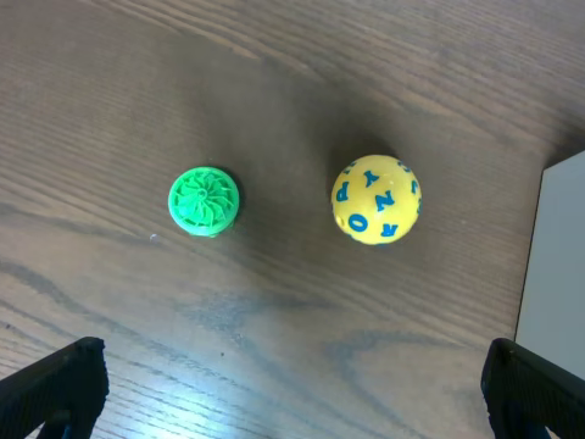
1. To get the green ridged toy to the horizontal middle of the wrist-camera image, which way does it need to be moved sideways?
right
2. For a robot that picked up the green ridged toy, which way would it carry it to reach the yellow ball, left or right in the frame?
right
